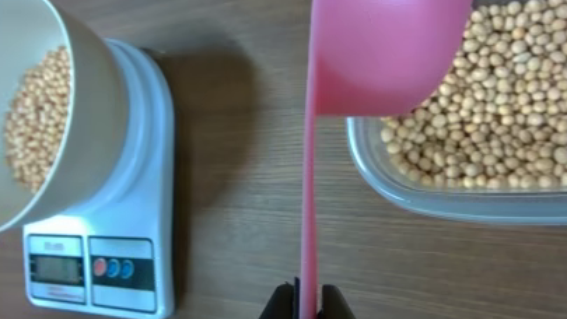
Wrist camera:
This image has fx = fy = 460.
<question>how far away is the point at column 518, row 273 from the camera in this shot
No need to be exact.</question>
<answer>It's 10 in away.</answer>
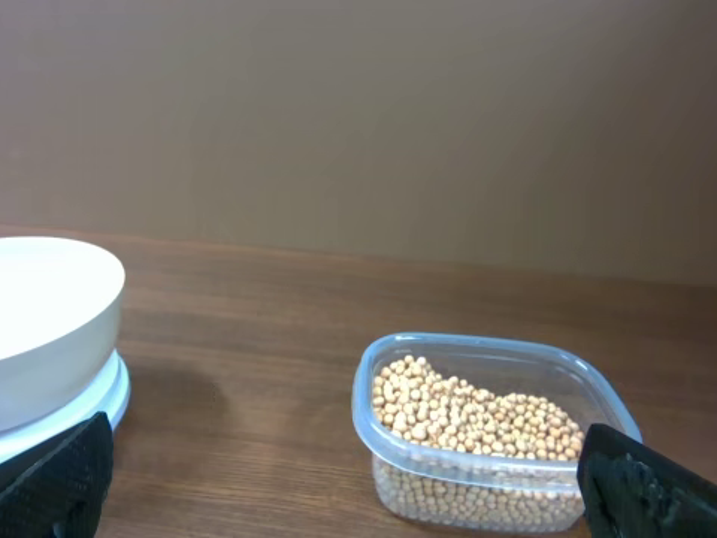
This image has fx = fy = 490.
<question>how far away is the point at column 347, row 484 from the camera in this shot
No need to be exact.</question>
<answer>It's 12 in away.</answer>
